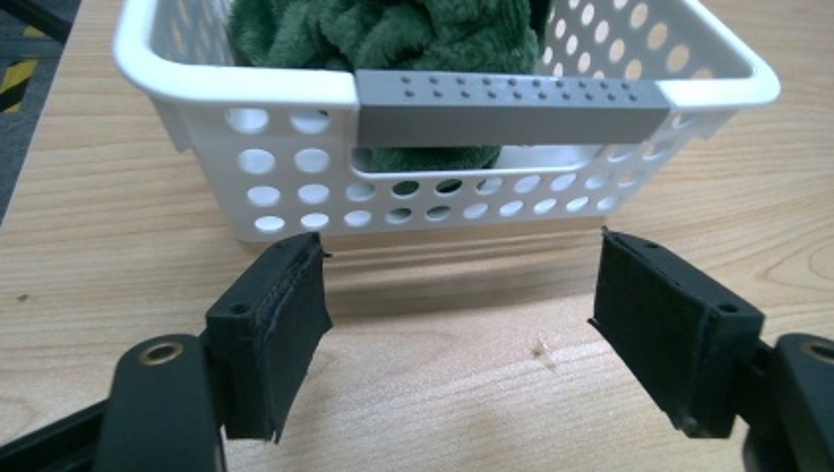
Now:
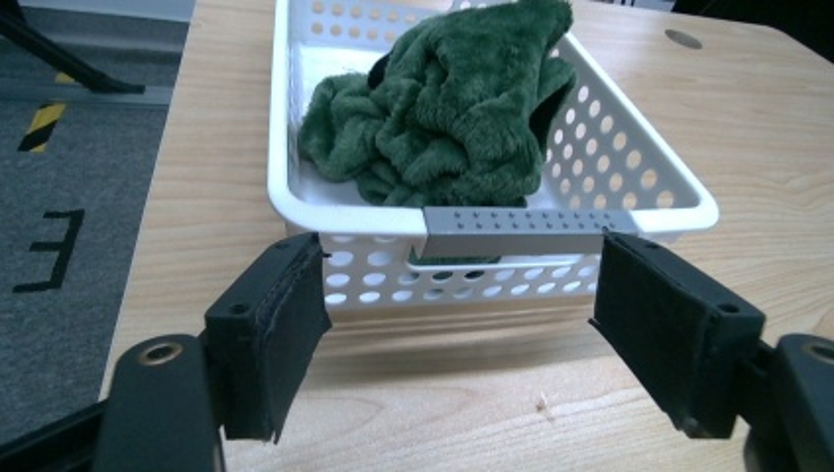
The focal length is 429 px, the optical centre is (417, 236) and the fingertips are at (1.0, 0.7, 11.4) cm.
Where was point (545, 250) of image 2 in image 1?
[539, 140]
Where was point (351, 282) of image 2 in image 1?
[283, 199]
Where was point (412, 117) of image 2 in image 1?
out of view
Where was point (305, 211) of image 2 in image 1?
[172, 73]
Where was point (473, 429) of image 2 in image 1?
[450, 382]
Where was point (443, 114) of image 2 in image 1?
out of view
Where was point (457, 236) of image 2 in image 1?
[404, 109]
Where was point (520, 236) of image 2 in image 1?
[499, 110]
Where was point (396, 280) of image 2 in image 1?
[344, 195]
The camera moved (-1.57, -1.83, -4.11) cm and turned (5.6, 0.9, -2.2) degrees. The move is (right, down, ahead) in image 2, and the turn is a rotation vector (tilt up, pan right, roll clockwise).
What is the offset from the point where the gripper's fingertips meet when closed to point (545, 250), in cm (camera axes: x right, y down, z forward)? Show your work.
In image 1: (539, 140)
Lens distortion: small
With the camera's turn undone = (539, 140) rotated by (-5.6, -0.9, 2.2) degrees = (533, 188)
Parallax in y = 188 - 250 = -62 px
Pixels from centre = 188 - 236 = -48 px
Depth = (focal length · move down - pixels from centre · move ahead) / parallax = (429 · (-1.83) - (-48) · (-4.11)) / (-62) = (-785.07 - 197.28) / (-62) = -982.35 / (-62) = 15.8 cm
Right of the camera = (x - centre x) · depth / focal length = (545 - 417) · 15.8 / 429 = 4.7 cm
Down from the camera = (y - centre y) · depth / focal length = (250 - 236) · 15.8 / 429 = 0.5 cm
From the fingertips = (right, down, depth) - fingertips = (4.7, 0.5, 15.8) - (1.0, 0.7, 11.4) = (3.7, -0.2, 4.4) cm
Between the fingers? no
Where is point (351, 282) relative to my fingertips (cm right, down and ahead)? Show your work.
In image 1: (283, 199)
Lens distortion: small
With the camera's turn undone = (283, 199) rotated by (-5.6, -0.9, 2.2) degrees = (277, 236)
Parallax in x = 277 - 351 = -74 px
Pixels from centre = 277 - 417 = -140 px
Depth = (focal length · move right - pixels from centre · move ahead) / parallax = (429 · (-1.57) - (-140) · (-4.11)) / (-74) = (-673.53 - 575.4) / (-74) = -1248.93 / (-74) = 16.9 cm
Right of the camera = (x - centre x) · depth / focal length = (351 - 417) · 16.9 / 429 = -2.6 cm
Down from the camera = (y - centre y) · depth / focal length = (282 - 236) · 16.9 / 429 = 1.8 cm
From the fingertips = (right, down, depth) - fingertips = (-2.6, 1.8, 16.9) - (1.0, 0.7, 11.4) = (-3.6, 1.1, 5.5) cm
Between the fingers? no
